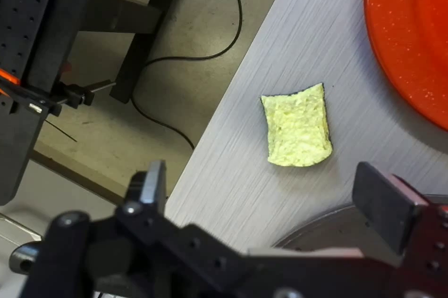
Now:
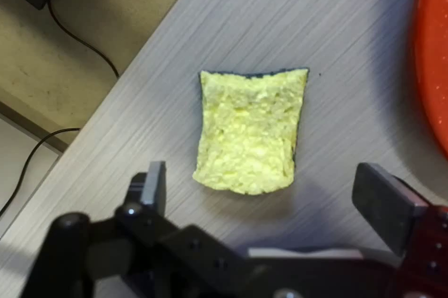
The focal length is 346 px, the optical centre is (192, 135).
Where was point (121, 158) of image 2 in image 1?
[221, 160]
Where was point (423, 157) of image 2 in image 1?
[421, 126]
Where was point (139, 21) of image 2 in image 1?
[204, 98]
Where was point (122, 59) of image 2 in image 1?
[194, 131]
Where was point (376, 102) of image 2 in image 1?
[374, 96]
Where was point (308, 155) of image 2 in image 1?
[341, 138]
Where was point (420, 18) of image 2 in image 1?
[375, 42]
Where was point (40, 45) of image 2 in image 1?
[127, 131]
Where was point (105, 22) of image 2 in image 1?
[177, 104]
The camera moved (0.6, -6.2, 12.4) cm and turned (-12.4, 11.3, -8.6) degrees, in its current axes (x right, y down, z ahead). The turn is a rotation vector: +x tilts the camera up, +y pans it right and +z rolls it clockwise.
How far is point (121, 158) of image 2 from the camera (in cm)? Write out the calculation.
In image 1: (221, 160)
Lens distortion: small
Corrected for the turn = (221, 160) rotated by (12.4, -11.3, 8.6) degrees = (154, 84)
Disparity in y = 84 - 158 = -74 px
Pixels from centre = 84 - 135 = -51 px
Depth = (focal length * move down - pixels from centre * move ahead) / disparity = (346 * (-6.2) - (-51) * 12.4) / (-74) = (-2145.2 - (-632.4)) / (-74) = -1512.8 / (-74) = 20.4 cm
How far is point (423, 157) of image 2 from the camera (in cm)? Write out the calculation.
In image 1: (421, 126)
Lens distortion: small
Corrected for the turn = (421, 126) rotated by (12.4, -11.3, 8.6) degrees = (341, 81)
Disparity in x = 341 - 423 = -82 px
Pixels from centre = 341 - 192 = 149 px
Depth = (focal length * move right - pixels from centre * move ahead) / disparity = (346 * 0.6 - 149 * 12.4) / (-82) = (207.6 - 1847.6) / (-82) = -1640 / (-82) = 20.0 cm
